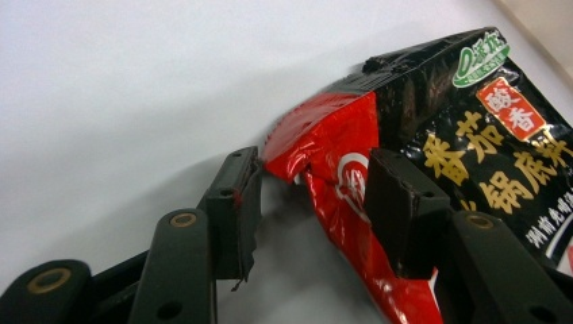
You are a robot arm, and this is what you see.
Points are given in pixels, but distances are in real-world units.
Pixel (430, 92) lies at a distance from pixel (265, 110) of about 6.9cm.
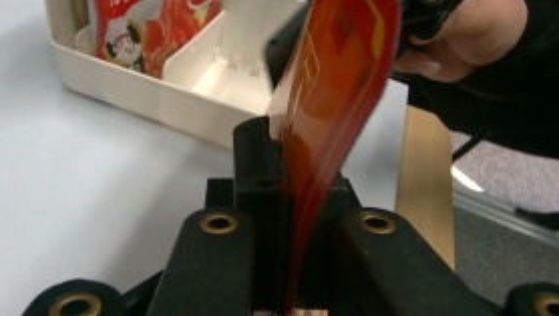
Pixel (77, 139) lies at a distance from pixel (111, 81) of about 5.5cm.
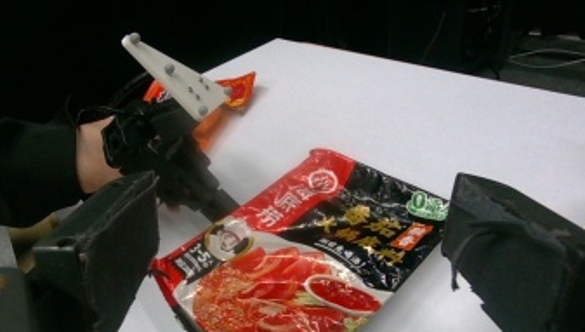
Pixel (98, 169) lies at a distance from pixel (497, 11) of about 178.4cm.
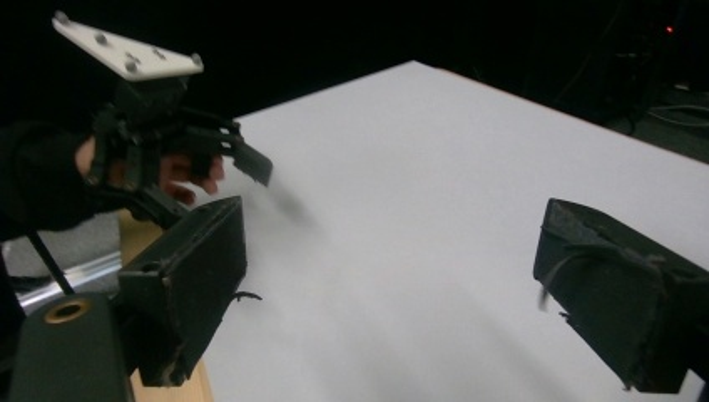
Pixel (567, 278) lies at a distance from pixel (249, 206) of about 35.3cm.
